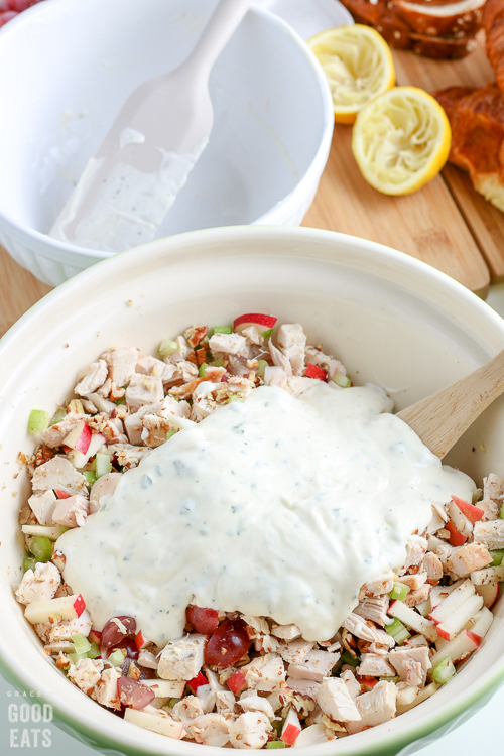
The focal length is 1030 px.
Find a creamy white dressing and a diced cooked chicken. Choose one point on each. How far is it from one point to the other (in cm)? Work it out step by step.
Creamy white dressing: at (263, 513), depth ≈ 42.3 cm
Diced cooked chicken: at (58, 477), depth ≈ 45.0 cm
Offset across the image ≈ 9.0 cm
Depth offset = 45.0 - 42.3 = 2.7 cm
Total distance = √(offset across the image² + depth offset²) = √(9.0² + 2.7²) = 9.4 cm
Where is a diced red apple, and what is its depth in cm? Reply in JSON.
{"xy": [155, 722], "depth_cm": 39.7}
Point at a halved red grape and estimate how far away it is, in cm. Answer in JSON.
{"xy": [227, 643], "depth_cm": 41.9}
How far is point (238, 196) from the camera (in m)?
0.612
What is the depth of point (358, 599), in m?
0.418
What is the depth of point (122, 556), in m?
0.426
